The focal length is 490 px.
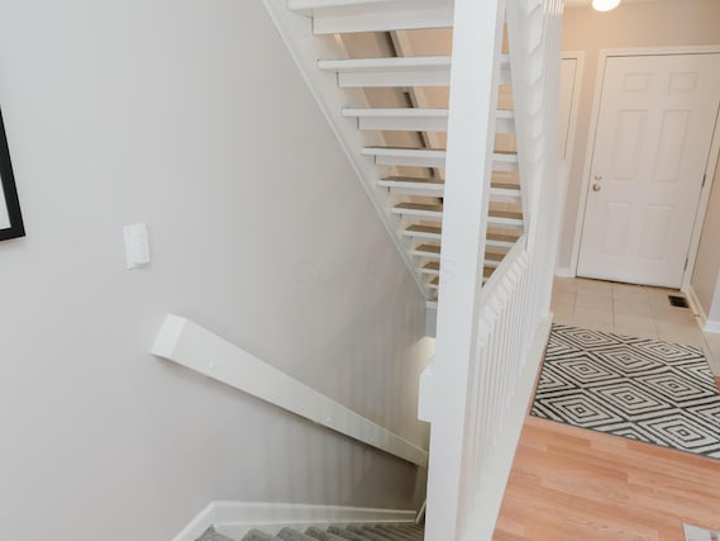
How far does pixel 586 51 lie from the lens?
4.23m

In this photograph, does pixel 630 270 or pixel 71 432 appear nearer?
pixel 71 432

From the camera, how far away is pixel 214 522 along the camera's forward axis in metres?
1.71

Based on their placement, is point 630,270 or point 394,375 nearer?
point 394,375

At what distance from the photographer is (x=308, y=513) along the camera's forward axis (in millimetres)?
2286

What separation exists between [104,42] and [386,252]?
74.8 inches

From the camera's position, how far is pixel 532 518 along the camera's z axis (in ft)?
5.70

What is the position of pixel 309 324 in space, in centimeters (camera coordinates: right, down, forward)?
(-23, 24, 219)

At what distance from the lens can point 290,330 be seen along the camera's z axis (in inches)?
81.3

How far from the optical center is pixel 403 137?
2917 millimetres

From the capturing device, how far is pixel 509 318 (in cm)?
182

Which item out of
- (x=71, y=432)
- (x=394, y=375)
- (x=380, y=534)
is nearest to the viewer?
(x=71, y=432)

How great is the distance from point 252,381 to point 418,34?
2.57 m

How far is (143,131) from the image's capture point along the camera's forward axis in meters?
1.28

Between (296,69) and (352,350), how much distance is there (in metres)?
1.46

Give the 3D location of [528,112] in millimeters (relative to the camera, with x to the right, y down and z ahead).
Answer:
(638, -599, 1819)

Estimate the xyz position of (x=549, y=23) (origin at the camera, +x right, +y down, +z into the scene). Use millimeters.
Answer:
(798, -1037, 2016)

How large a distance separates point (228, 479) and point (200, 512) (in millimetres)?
150

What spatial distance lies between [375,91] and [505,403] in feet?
5.61

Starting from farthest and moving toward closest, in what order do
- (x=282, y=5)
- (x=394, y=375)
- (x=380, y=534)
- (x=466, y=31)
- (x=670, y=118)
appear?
(x=670, y=118) > (x=394, y=375) > (x=380, y=534) > (x=282, y=5) > (x=466, y=31)

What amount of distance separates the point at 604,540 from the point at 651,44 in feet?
13.2

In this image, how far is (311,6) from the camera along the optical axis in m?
1.71

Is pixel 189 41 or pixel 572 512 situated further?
pixel 572 512
